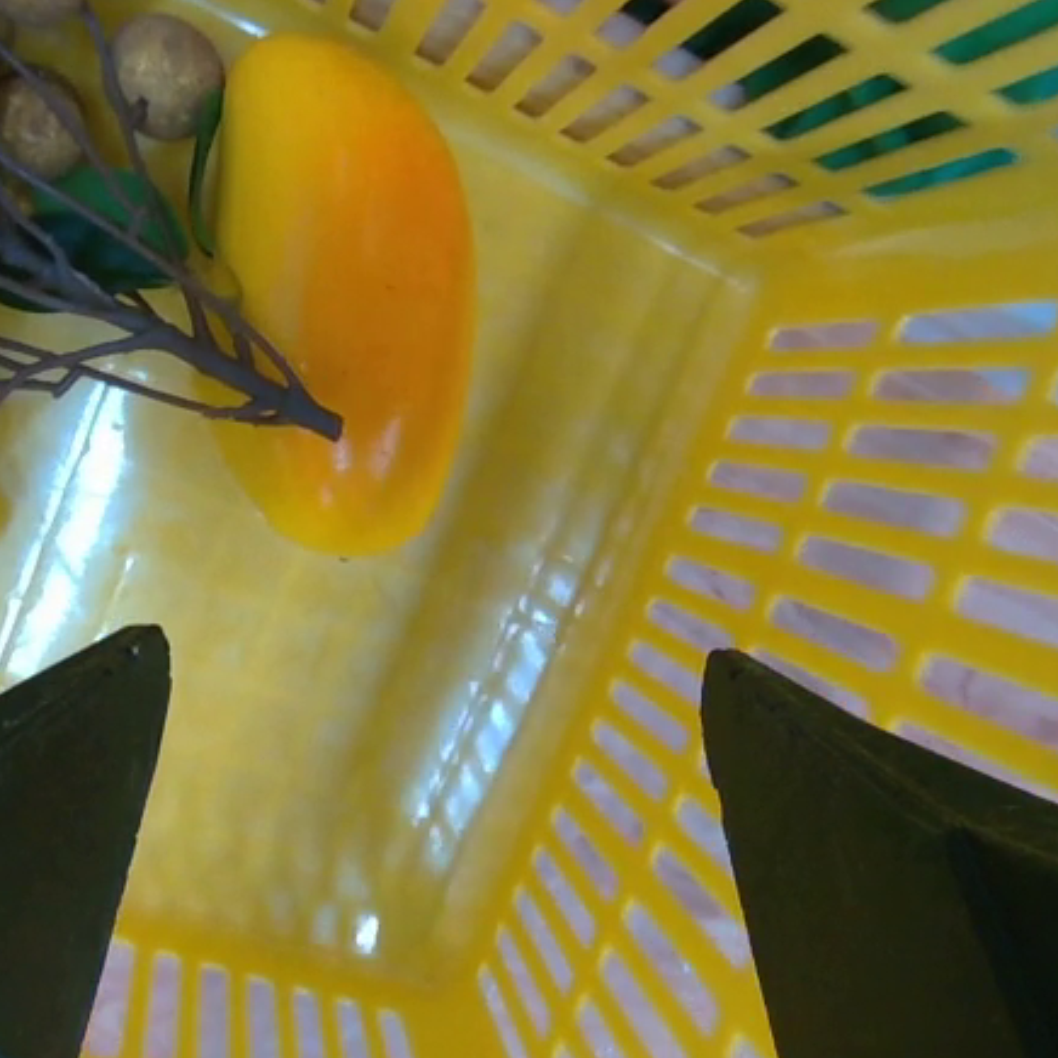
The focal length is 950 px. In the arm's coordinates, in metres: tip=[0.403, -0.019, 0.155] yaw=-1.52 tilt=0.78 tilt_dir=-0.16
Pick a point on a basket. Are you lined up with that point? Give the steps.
Basket: at (833, 404)
Spot straight below the gripper: (344, 554)
Offset right in the image ≈ 0.119 m
Offset up in the image ≈ 0.046 m
Image right, in the arm's axes = (cos(yaw), sin(yaw)) = (cos(-1.52), sin(-1.52)) = (0.051, -0.999)
Image up, in the arm's axes = (-sin(yaw), cos(yaw)) = (0.999, 0.051)
Move = offset right × image right + offset up × image up = 0.119 × (0.051, -0.999) + 0.046 × (0.999, 0.051) = (0.052, -0.117) m
Target = tip + move = (0.403, -0.019) + (0.052, -0.117) = (0.455, -0.136) m
Length of the move = √(0.052² + (-0.117)²) = 0.128 m
Lined up (within 0.02 m)? 0.128 ≥ 0.02, so no
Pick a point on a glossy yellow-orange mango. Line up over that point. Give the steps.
Glossy yellow-orange mango: at (340, 222)
Spot straight below the gripper: (344, 554)
Offset right in the image ≈ -0.009 m
Offset up in the image ≈ 0.081 m
Image right, in the arm's axes = (cos(yaw), sin(yaw)) = (cos(-1.52), sin(-1.52)) = (0.051, -0.999)
Image up, in the arm's axes = (-sin(yaw), cos(yaw)) = (0.999, 0.051)
Move = offset right × image right + offset up × image up = -0.009 × (0.051, -0.999) + 0.081 × (0.999, 0.051) = (0.080, 0.013) m
Target = tip + move = (0.403, -0.019) + (0.080, 0.013) = (0.483, -0.006) m
Length of the move = √(0.080² + 0.013²) = 0.081 m
Lined up before moving (within 0.02 m)? 0.081 ≥ 0.02, so no
